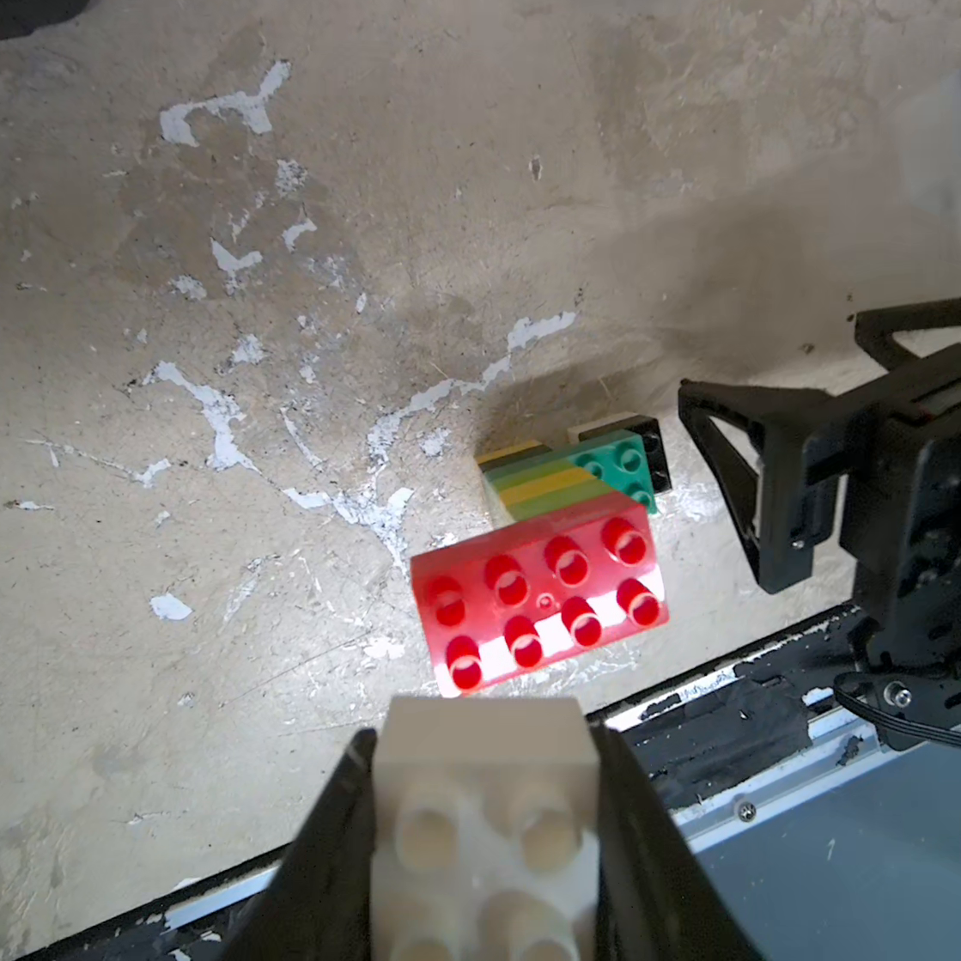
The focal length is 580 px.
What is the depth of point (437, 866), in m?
0.073
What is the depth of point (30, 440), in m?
0.252
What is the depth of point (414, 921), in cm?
7.4
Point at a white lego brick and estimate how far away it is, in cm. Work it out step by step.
Pixel: (484, 769)
Endpoints: (377, 829), (594, 829)
Span in pixels = 594 - 377 = 217 px
Real span ~ 2.9 cm
Depth = focal length * real span / span in pixels = 580 * 2.9 / 217 = 7.8 cm
